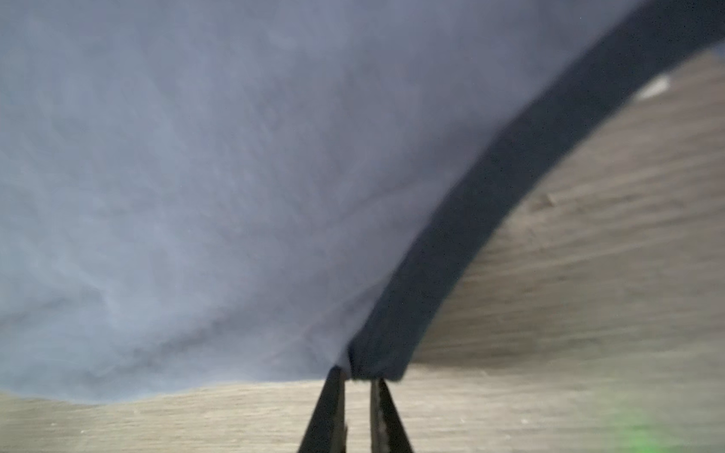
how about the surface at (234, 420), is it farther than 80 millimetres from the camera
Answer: yes
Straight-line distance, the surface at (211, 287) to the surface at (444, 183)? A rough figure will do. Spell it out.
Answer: seventy-nine millimetres
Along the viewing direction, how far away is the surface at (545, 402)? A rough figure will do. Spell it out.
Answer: ninety-five millimetres
